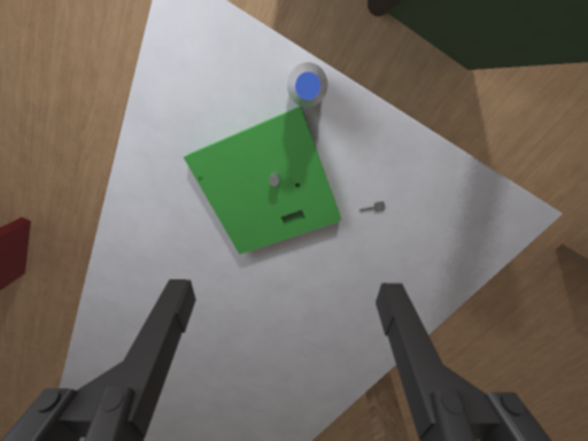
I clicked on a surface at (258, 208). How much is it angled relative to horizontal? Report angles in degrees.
0
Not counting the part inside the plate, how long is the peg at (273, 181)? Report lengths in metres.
0.024
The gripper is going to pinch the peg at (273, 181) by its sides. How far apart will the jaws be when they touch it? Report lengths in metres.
0.016
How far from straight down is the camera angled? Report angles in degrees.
27
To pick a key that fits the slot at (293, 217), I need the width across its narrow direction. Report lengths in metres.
0.019
